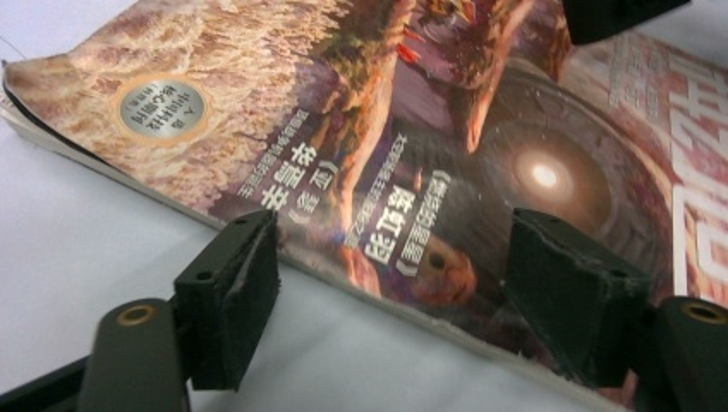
pixel (385, 148) depth = 124 mm
pixel (546, 224) z-depth = 81 mm
depth reading for pixel (375, 184) = 117 mm
pixel (618, 172) distance to camera = 139 mm
